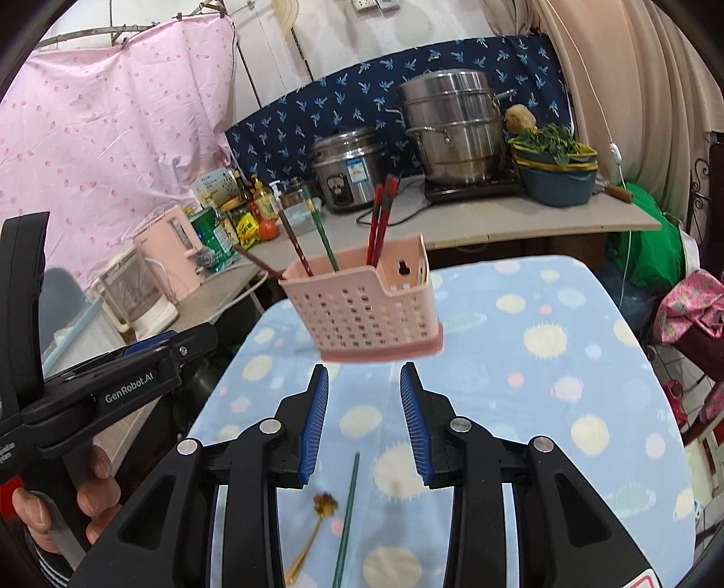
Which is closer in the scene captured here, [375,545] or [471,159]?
[375,545]

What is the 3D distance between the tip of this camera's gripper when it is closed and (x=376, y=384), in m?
0.234

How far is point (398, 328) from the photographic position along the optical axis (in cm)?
34.8

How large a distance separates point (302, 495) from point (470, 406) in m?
0.211

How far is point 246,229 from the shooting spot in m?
0.970

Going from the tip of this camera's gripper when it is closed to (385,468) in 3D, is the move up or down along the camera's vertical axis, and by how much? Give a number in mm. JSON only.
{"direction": "down", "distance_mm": 134}

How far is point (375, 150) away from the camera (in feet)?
2.555

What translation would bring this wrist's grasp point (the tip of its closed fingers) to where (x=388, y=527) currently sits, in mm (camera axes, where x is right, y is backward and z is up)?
(22, -70, -172)

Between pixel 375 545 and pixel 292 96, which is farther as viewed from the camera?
pixel 292 96

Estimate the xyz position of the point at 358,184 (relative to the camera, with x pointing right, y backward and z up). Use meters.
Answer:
(-0.018, -0.805, 0.365)

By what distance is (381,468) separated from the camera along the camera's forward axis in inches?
10.06

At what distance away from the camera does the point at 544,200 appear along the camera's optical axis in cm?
55.5

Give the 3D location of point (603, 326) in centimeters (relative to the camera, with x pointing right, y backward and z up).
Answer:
(33.1, -28.1, -3.1)

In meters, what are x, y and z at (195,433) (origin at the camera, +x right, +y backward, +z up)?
(-0.278, -0.364, -0.214)

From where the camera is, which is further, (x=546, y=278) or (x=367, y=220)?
(x=367, y=220)

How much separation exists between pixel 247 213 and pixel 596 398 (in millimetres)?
1132

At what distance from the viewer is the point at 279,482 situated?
6.4 centimetres

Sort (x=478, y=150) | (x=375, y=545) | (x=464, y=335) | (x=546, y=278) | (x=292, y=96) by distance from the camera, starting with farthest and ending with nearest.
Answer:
(x=292, y=96)
(x=478, y=150)
(x=546, y=278)
(x=464, y=335)
(x=375, y=545)

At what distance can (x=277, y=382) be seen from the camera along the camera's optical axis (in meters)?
0.415

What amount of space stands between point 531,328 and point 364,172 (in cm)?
67.2

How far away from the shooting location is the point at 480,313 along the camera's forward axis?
0.392 metres

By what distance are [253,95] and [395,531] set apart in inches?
60.07

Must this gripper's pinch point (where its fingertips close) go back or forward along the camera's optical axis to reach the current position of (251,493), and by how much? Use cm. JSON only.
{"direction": "back", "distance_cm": 7.8}

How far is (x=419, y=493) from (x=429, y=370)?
158mm

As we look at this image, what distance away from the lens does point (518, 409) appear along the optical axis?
25.1 cm

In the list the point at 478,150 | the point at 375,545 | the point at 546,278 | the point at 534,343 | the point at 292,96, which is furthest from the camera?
the point at 292,96

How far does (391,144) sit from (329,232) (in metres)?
0.503
